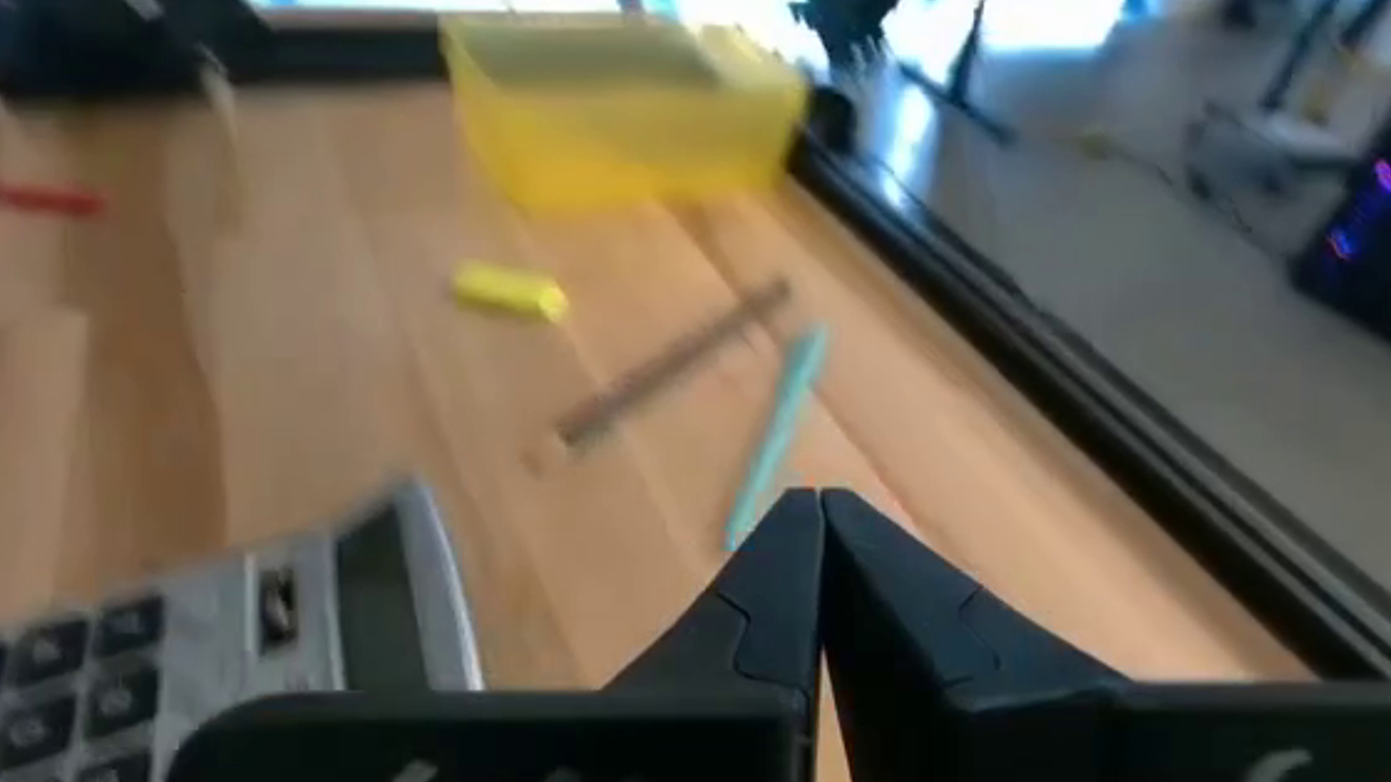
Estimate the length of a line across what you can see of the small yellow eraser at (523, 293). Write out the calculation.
Physical size ≈ 5.3 cm
Edge pixels: (452, 279), (566, 302)
Size in pixels = √((566 - 452)² + (302 - 279)²) = 116 px
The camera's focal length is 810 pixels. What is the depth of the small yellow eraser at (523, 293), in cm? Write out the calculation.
Distance from the camera = focal length × physical size / size in pixels = 810 × 5.3 / 116 = 37.0 cm
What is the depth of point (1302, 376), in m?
2.064
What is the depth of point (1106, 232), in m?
2.518
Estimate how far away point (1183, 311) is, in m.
2.227
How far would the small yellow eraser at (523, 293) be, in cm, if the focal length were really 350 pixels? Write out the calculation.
Distance from the camera = focal length × physical size / size in pixels = 350 × 5.3 / 116 = 16.0 cm
